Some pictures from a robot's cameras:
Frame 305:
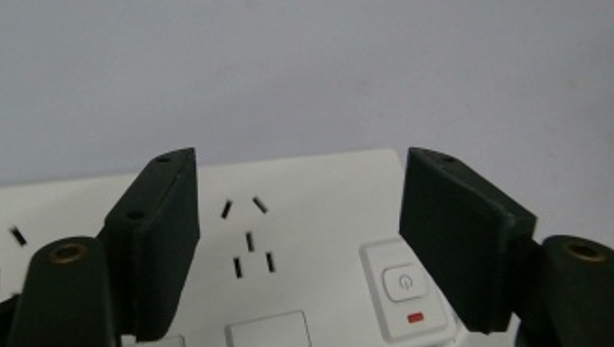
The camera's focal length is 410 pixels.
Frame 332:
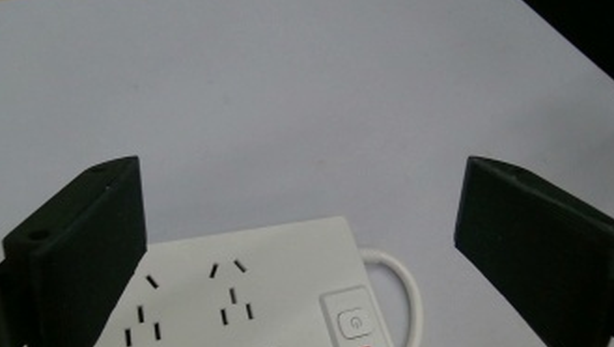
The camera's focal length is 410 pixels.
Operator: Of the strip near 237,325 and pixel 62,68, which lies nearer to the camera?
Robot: the strip near 237,325
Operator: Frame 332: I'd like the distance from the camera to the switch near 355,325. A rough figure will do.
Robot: 8 in
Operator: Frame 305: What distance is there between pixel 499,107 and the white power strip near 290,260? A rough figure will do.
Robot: 7 in
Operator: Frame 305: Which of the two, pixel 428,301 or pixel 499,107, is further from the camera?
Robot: pixel 499,107
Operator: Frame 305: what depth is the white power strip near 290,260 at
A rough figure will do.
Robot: 6 in
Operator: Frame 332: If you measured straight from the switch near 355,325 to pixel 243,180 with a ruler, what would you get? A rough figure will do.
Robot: 4 in
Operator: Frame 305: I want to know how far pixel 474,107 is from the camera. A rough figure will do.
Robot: 10 in
